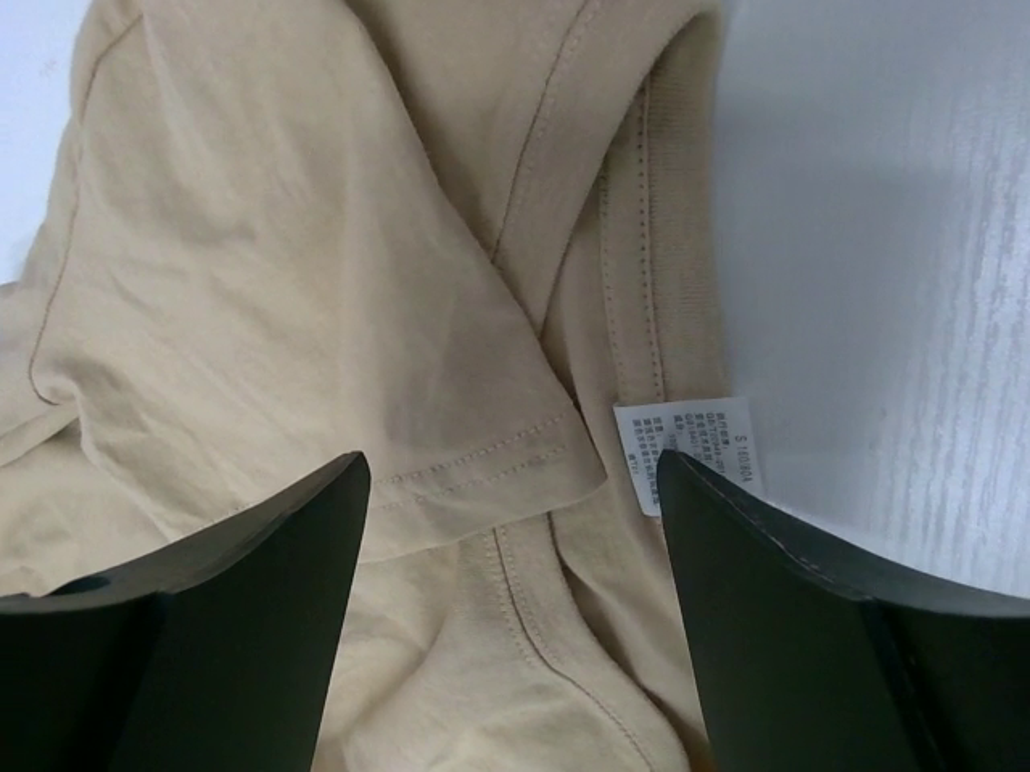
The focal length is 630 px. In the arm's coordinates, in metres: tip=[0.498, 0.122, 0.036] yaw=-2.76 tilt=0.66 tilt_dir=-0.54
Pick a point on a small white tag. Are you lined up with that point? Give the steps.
Small white tag: pixel (710, 430)
Spot straight below the gripper: (529, 450)
Gap right in the picture ≈ 0.041 m
Gap up in the picture ≈ 0.009 m
Picture right, in the arm's axes = (cos(yaw), sin(yaw)) = (cos(-2.76), sin(-2.76)) = (-0.928, -0.372)
Picture up, in the arm's axes = (-sin(yaw), cos(yaw)) = (0.372, -0.928)
Move = gap right × picture right + gap up × picture up = 0.041 × (-0.928, -0.372) + 0.009 × (0.372, -0.928) = (-0.035, -0.024) m
Goal = tip + move = (0.498, 0.122) + (-0.035, -0.024) = (0.463, 0.098) m
Distance to move = √((-0.035)² + (-0.024)²) = 0.042 m
Lined up (within 0.02 m)? 0.042 ≥ 0.02, so no
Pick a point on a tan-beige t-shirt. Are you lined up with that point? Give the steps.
Tan-beige t-shirt: pixel (398, 232)
Spot straight below the gripper: (529, 450)
Gap right in the picture ≈ -0.029 m
Gap up in the picture ≈ 0.053 m
Picture right, in the arm's axes = (cos(yaw), sin(yaw)) = (cos(-2.76), sin(-2.76)) = (-0.928, -0.372)
Picture up, in the arm's axes = (-sin(yaw), cos(yaw)) = (0.372, -0.928)
Move = gap right × picture right + gap up × picture up = -0.029 × (-0.928, -0.372) + 0.053 × (0.372, -0.928) = (0.047, -0.038) m
Goal = tip + move = (0.498, 0.122) + (0.047, -0.038) = (0.545, 0.084) m
Distance to move = √(0.047² + (-0.038)²) = 0.060 m
Lined up (within 0.02 m)? 0.060 ≥ 0.02, so no
